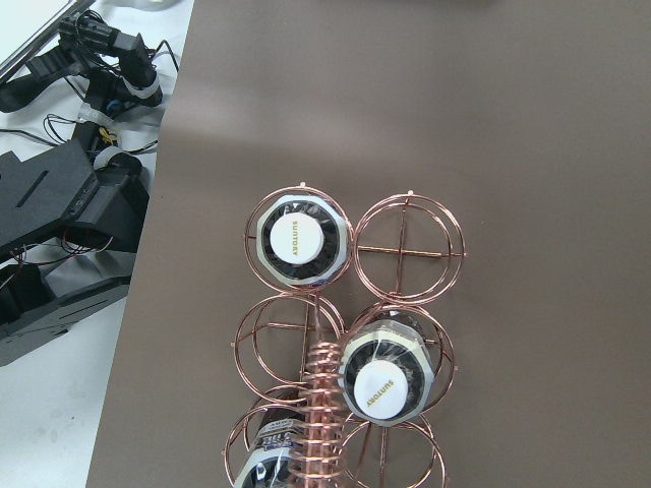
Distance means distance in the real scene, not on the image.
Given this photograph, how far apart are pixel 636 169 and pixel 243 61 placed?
0.413 meters

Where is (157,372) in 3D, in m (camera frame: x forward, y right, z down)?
(0.499, -0.178, 0.133)

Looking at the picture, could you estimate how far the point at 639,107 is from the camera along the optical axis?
1.530 ft

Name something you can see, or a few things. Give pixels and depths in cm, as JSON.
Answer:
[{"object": "coiled handle", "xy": [322, 406], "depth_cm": 33.4}, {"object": "basket", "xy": [408, 247], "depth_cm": 48.2}]

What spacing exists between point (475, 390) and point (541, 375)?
0.066 m

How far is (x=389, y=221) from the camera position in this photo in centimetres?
48.5

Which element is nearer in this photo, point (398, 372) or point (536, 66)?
point (398, 372)

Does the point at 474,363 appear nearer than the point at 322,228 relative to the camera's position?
No

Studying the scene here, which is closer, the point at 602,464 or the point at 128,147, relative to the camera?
the point at 602,464

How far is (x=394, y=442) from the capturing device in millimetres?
477

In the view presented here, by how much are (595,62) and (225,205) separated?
403 millimetres

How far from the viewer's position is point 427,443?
0.474m

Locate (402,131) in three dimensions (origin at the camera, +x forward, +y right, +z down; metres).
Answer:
(0.486, 0.078, -0.118)

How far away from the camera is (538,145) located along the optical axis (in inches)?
18.64

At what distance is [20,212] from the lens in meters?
0.482

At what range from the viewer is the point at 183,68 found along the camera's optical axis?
508 mm

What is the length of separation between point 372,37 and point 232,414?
419mm

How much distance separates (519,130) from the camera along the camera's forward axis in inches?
18.73
